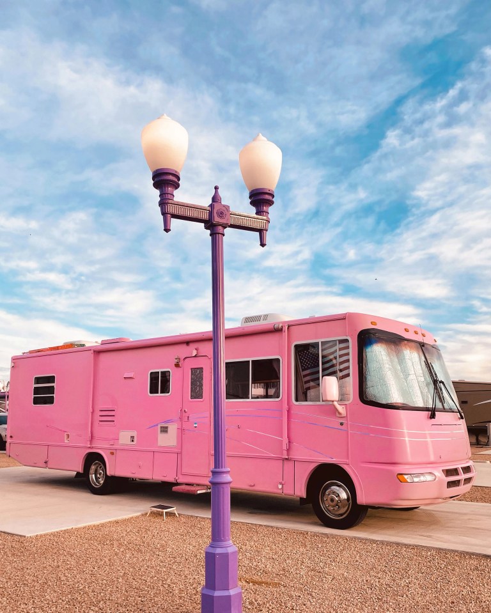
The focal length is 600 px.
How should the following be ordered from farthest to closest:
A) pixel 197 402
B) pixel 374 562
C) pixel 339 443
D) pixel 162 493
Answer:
pixel 162 493, pixel 197 402, pixel 339 443, pixel 374 562

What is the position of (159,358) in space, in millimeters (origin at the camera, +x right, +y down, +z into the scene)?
(-1529, 921, 10602)

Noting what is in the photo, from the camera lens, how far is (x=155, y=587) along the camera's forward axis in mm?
5402

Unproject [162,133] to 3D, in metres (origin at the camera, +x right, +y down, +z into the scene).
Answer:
(-0.70, -1.45, 5.02)

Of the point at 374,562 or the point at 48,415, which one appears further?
the point at 48,415

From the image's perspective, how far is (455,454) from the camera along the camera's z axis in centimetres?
817

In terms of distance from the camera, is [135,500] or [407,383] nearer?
[407,383]

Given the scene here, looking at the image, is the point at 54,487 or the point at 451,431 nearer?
the point at 451,431

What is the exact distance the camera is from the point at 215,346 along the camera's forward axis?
4898mm

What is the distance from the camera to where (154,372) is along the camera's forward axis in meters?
10.6

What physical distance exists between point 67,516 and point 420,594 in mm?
5599

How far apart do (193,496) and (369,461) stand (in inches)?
191

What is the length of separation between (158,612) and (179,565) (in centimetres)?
139

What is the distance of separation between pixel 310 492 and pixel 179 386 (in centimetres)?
301

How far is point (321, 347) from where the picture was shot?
8312mm

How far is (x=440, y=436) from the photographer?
26.0 feet

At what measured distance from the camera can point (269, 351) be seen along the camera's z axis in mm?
8945

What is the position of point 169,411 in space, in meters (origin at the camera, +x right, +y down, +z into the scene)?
(-1.30, 1.79, 10.20)

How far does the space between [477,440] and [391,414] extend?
64.4 feet

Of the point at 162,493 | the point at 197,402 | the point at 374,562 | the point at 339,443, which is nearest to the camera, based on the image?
the point at 374,562

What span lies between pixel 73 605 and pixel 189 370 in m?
5.25

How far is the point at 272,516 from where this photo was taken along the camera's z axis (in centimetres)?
893

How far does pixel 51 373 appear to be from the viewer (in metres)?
12.7
